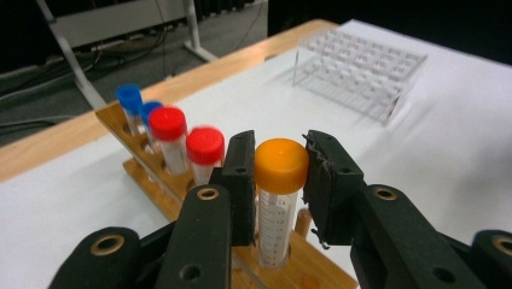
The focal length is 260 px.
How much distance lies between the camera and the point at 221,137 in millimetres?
145

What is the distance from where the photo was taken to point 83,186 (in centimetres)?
27.9

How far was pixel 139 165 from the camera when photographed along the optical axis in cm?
27.8

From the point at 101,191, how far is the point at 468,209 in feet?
1.225

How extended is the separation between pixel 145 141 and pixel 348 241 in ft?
0.570

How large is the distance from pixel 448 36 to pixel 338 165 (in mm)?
1094

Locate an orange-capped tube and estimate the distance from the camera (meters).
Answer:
(277,222), 0.098 meters

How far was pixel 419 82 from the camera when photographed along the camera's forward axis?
42.5 cm

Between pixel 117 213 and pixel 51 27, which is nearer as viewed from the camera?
pixel 117 213

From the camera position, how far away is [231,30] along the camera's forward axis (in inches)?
84.92

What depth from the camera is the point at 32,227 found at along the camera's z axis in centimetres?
24.5

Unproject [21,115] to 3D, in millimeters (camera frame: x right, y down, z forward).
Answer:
(-1222, -151, 1353)

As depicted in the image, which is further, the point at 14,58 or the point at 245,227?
the point at 14,58

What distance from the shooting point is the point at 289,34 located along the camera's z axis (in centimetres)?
61.6

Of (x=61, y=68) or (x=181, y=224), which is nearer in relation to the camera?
(x=181, y=224)

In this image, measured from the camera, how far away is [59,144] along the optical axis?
13.80 inches

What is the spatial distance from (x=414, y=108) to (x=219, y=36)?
6.378ft

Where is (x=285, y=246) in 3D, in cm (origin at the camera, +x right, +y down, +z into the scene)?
(1.3, 4.4, 11.4)
